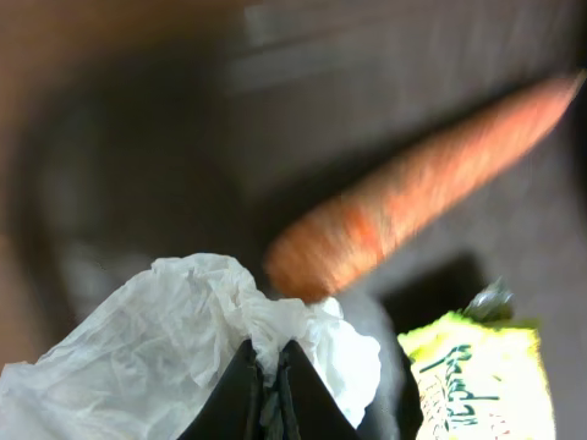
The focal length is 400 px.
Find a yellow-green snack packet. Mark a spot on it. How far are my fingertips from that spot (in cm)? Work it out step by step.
Where the fingertips would meet: at (262, 361), depth ~ 9.5 cm
Yellow-green snack packet: at (478, 373), depth ~ 14.2 cm
Forward = object depth - fingertip depth = 14.2 - 9.5 = 4.7 cm
Right of the fingertips ~ 7.8 cm
Down from the fingertips ~ 2.2 cm
Total distance = sqrt(forward**2 + right**2 + down**2) = sqrt(4.7**2 + 7.8**2 + 2.2**2) = 9.4 cm
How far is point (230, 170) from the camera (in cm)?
14.7
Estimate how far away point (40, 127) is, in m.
0.142
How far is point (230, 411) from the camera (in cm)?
6.1
